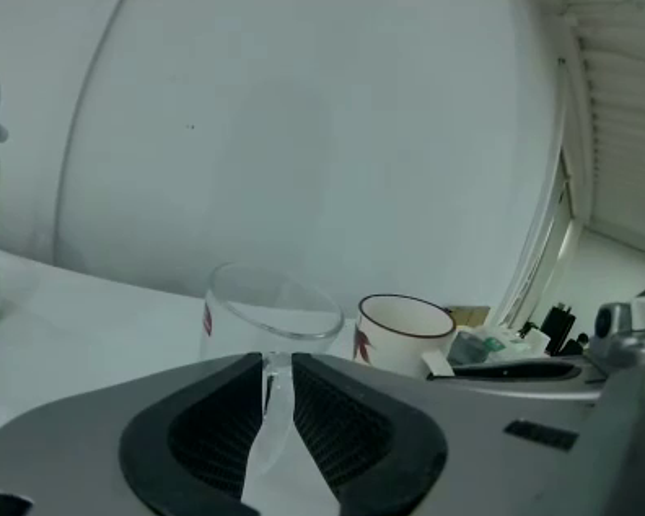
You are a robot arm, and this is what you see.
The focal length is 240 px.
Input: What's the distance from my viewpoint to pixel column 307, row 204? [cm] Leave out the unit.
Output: 43.5
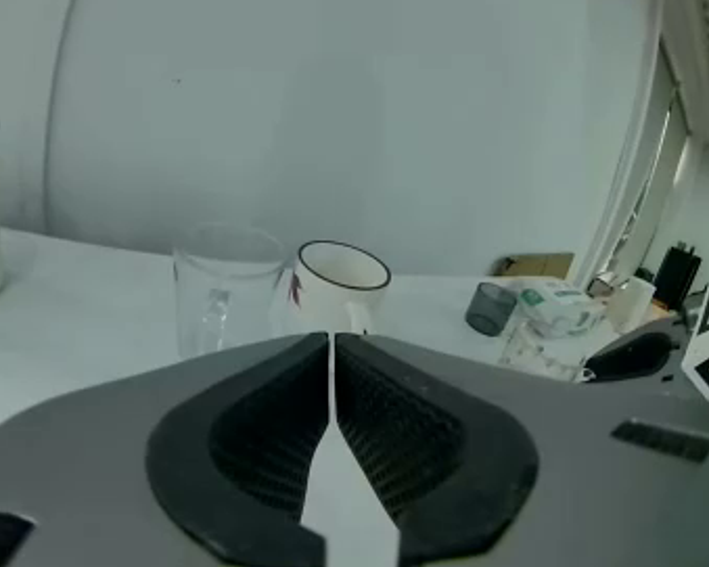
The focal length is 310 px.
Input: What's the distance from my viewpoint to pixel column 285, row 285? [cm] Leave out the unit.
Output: 38.9
